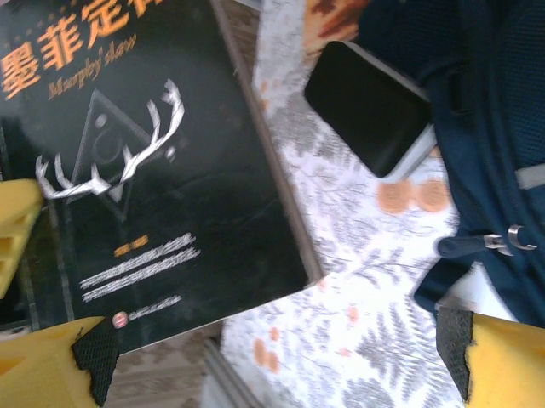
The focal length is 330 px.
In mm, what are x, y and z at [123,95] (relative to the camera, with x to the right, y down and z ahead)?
(-71, -51, 155)

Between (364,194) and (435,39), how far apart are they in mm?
155

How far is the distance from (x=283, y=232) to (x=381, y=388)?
258mm

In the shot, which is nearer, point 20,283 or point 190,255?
point 190,255

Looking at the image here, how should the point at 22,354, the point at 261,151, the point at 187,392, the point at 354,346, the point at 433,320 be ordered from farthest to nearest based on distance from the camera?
the point at 187,392
the point at 354,346
the point at 433,320
the point at 261,151
the point at 22,354

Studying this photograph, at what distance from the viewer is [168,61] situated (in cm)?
14.8

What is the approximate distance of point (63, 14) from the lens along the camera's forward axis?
17.4 centimetres

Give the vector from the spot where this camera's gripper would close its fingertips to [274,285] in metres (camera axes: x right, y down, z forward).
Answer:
(-0.001, -0.007, 0.025)

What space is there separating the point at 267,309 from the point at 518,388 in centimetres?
44.8

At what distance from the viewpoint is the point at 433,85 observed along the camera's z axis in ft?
0.766

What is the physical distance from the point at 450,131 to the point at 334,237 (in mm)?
187

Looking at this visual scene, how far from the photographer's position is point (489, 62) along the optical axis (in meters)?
0.185

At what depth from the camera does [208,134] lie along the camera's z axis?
13.7cm

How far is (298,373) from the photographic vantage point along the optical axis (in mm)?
411

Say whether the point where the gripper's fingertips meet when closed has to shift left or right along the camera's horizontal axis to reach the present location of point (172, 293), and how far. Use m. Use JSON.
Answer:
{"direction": "left", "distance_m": 0.042}

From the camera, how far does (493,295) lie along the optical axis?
22.7 cm

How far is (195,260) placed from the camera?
13.2cm

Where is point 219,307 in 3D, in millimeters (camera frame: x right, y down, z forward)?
(-21, 39, 125)

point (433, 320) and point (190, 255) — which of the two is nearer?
point (190, 255)

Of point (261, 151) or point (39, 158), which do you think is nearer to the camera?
point (261, 151)

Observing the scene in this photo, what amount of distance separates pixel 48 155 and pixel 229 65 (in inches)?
4.16

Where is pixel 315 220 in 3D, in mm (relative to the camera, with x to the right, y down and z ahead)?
(50, 21, 412)

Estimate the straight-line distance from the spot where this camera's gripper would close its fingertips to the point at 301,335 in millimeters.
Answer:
347

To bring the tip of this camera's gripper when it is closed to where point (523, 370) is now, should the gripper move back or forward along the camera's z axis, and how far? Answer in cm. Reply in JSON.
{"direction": "back", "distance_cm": 2.9}

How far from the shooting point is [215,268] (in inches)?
5.04

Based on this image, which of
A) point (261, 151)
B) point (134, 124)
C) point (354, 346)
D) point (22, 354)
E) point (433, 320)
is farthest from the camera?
point (354, 346)

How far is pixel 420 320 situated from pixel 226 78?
24.5 cm
